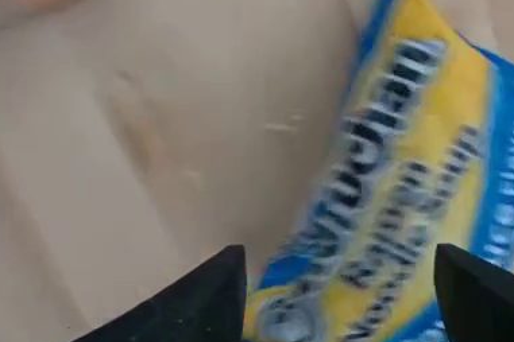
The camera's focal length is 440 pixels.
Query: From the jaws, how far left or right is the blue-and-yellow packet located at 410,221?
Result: right by 0.8 inches
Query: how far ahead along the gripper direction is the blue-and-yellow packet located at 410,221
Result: 0.7 inches
